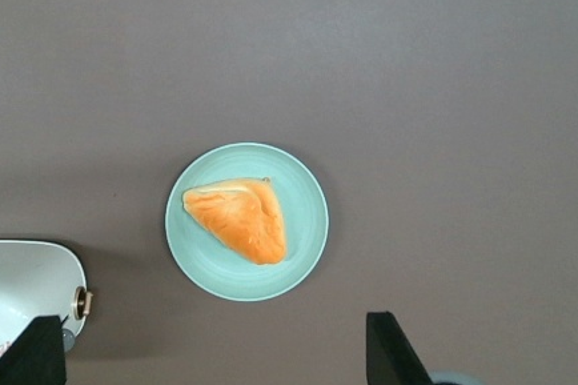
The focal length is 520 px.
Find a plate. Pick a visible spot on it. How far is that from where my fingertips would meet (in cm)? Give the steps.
Where the fingertips would meet: pixel (219, 310), depth ≈ 15.5 cm
Plate: pixel (212, 265), depth ≈ 65.2 cm
Forward = object depth − fingertip depth = 65.2 − 15.5 = 49.7 cm
Right of the fingertips ≈ -4.1 cm
Down from the fingertips ≈ 11.3 cm
Total distance = √(forward² + right² + down²) = √(49.7² + (-4.1)² + 11.3²) = 51.1 cm
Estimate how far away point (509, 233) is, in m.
0.66
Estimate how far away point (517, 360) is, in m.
0.68
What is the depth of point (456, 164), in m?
0.65
